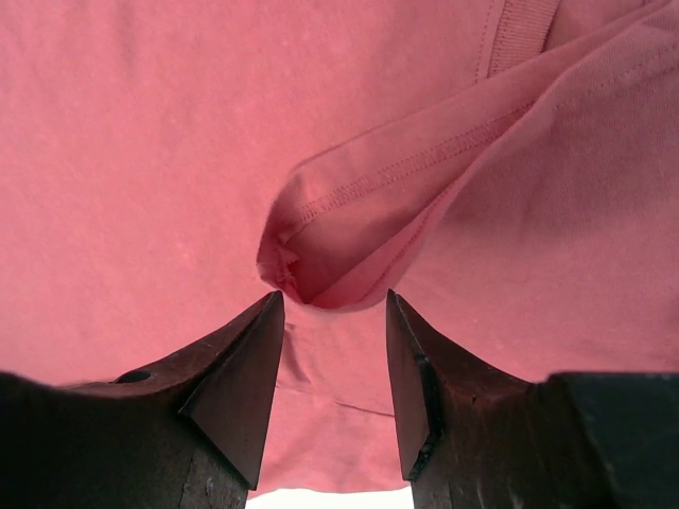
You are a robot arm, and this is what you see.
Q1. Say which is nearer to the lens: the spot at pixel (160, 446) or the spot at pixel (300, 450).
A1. the spot at pixel (160, 446)

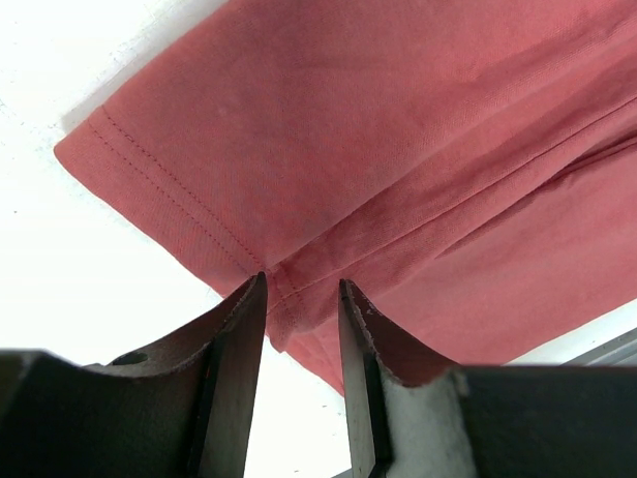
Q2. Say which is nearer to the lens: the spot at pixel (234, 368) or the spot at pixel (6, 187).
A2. the spot at pixel (234, 368)

